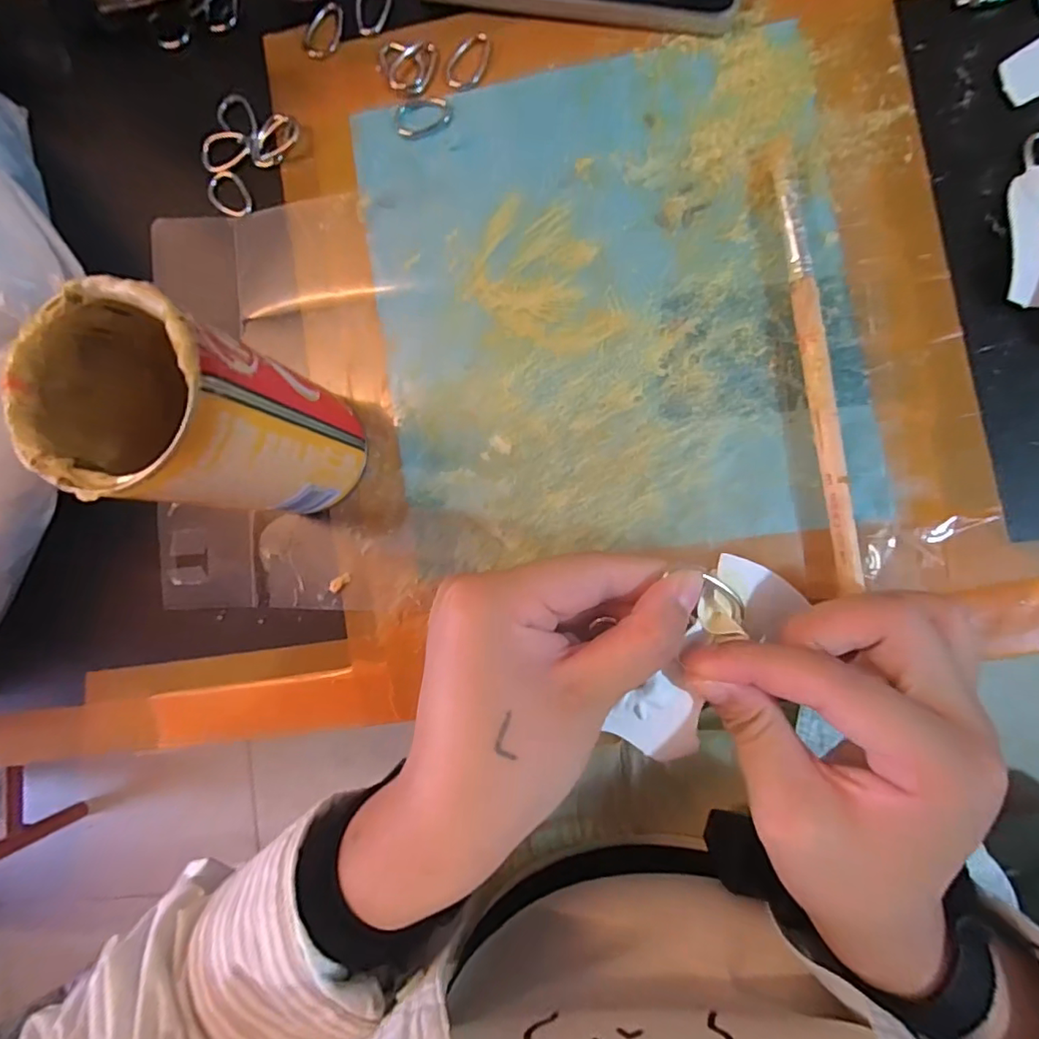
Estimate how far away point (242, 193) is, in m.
0.28
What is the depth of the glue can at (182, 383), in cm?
21.1
